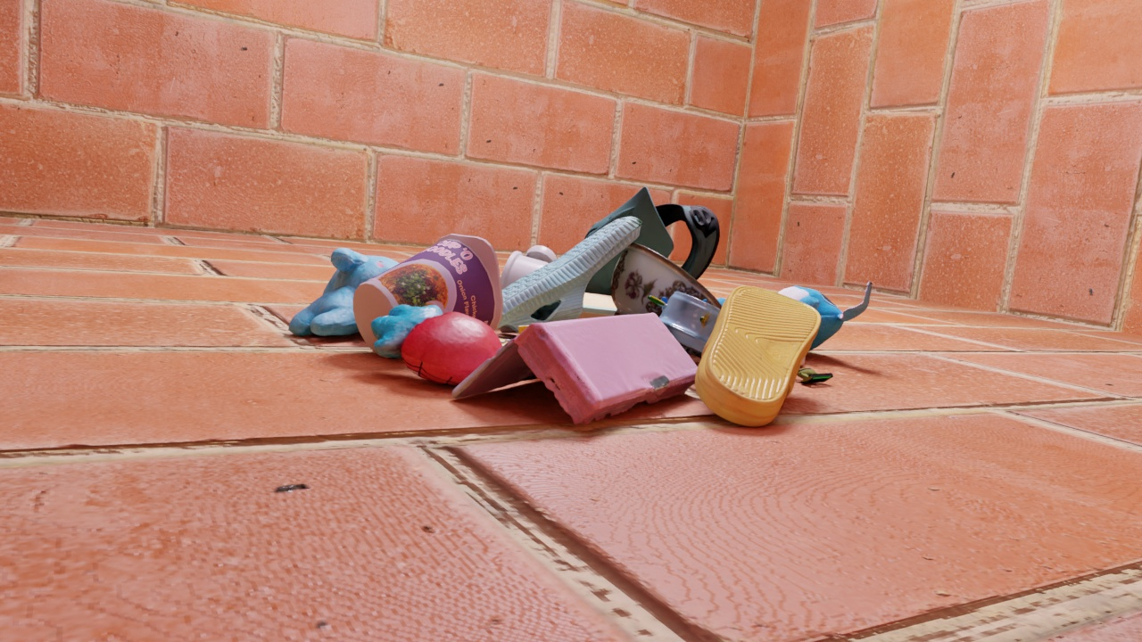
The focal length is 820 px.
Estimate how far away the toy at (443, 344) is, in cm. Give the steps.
Edges: (374, 319), (490, 358)
True size parallel to the image plane ~ 11.4 cm
Size in pixels = sqrt((490 - 374)**2 + (358 - 319)**2) = 122 px
Depth = focal length * true size / size in pixels = 820 * 11.4 / 122 = 76.6 cm
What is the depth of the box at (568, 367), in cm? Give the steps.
Edges: (452, 391), (697, 367)
True size parallel to the image plane ~ 22.7 cm
Size in pixels = sqrt((697 - 452)**2 + (391 - 367)**2) = 246 px
Depth = focal length * true size / size in pixels = 820 * 22.7 / 246 = 75.7 cm
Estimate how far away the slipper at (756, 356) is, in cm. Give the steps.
Edges: (783, 295), (728, 421)
True size parallel to the image plane ~ 13.7 cm
Size in pixels = sqrt((783 - 728)**2 + (421 - 295)**2) = 137 px
Depth = focal length * true size / size in pixels = 820 * 13.7 / 137 = 82.0 cm
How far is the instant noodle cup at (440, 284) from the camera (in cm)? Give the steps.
Edges: (353, 301), (499, 275)
True size parallel to the image plane ~ 15.8 cm
Size in pixels = sqrt((499 - 353)**2 + (301 - 275)**2) = 148 px
Depth = focal length * true size / size in pixels = 820 * 15.8 / 148 = 87.5 cm
